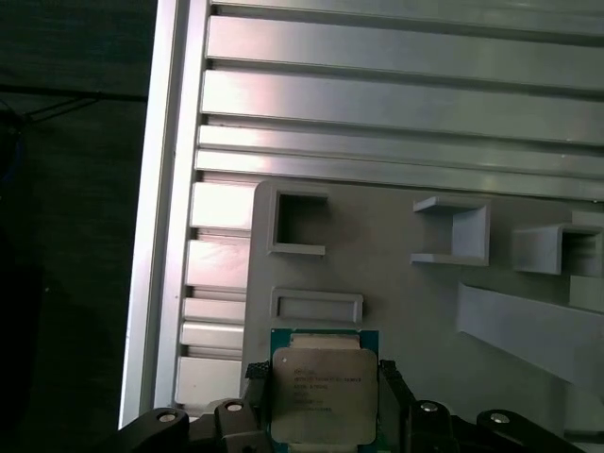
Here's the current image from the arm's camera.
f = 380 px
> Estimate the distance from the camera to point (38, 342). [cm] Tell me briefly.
Along the camera's viewing axis, point (38, 342) is 107 cm out.
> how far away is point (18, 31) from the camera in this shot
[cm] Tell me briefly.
The camera's distance to point (18, 31) comes out to 113 cm.
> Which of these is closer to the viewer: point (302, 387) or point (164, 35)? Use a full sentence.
The nearer to the camera, of point (302, 387) and point (164, 35), is point (302, 387).
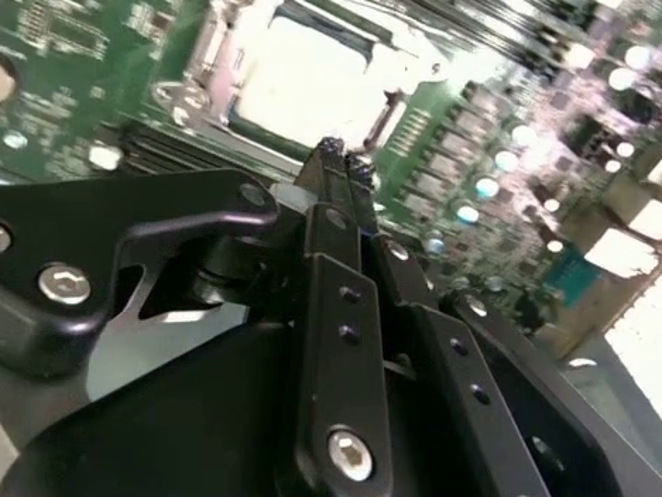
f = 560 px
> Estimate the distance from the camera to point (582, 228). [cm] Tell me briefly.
Along the camera's viewing axis, point (582, 228) is 25 cm out.
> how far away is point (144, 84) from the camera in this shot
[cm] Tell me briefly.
The camera's distance to point (144, 84) comes out to 22 cm.
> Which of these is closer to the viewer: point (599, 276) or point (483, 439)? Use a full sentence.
The nearer to the camera, of point (599, 276) and point (483, 439), is point (483, 439).
